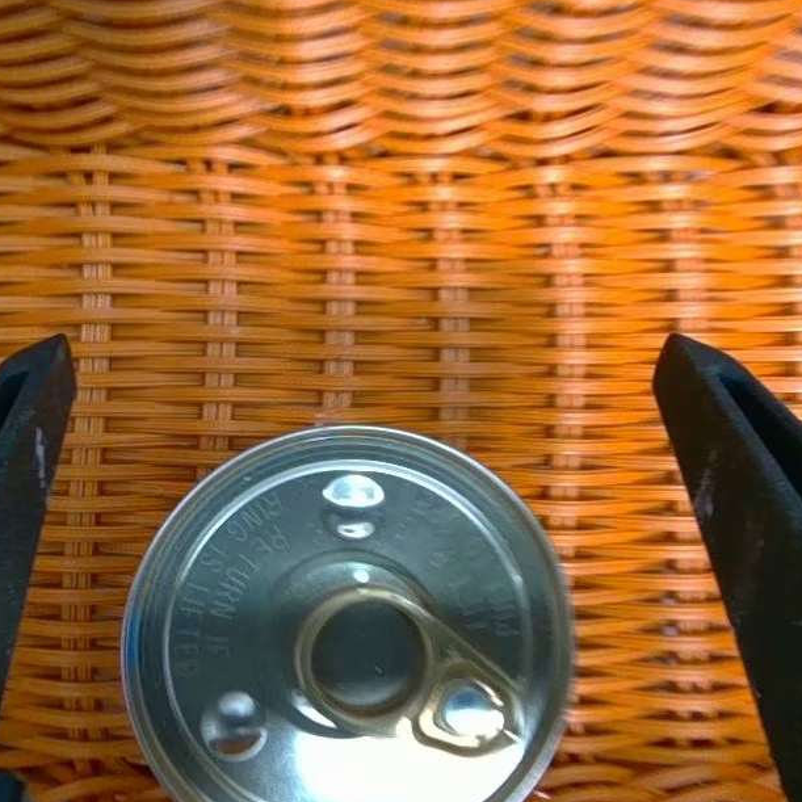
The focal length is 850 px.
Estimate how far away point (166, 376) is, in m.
0.170
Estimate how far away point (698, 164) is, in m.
0.171
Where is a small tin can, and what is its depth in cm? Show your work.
Location: (348, 620)
Edges: (124, 639), (571, 639)
Size in the image = 571 - 124 = 447 px
Physical size ≈ 7.1 cm
Depth = focal length * physical size / size in the image = 850 * 7.1 / 447 = 13.5 cm
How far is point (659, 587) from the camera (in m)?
0.170
